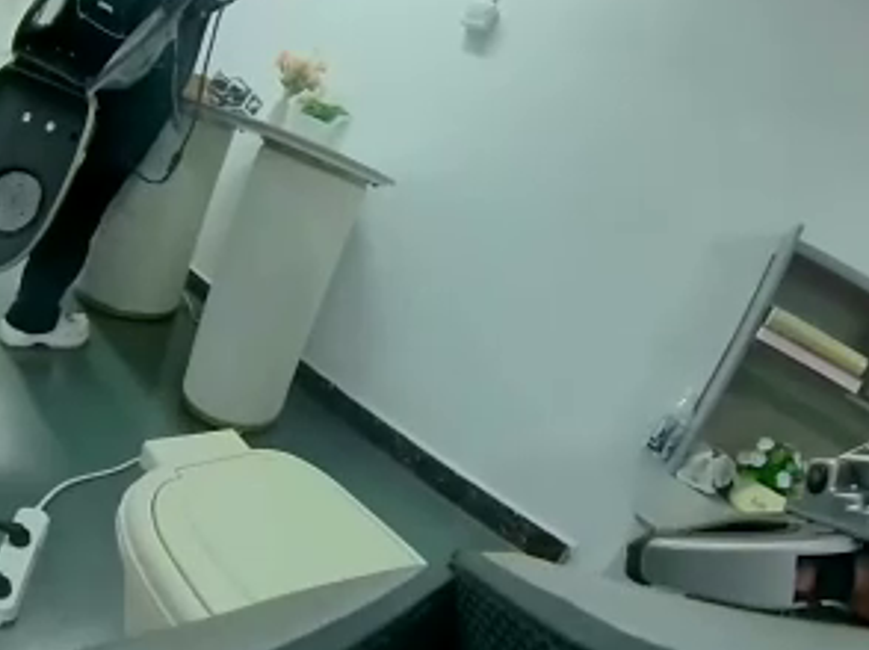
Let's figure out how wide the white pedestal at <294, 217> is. roughly 11.1 in
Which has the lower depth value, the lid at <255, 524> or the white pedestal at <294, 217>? the lid
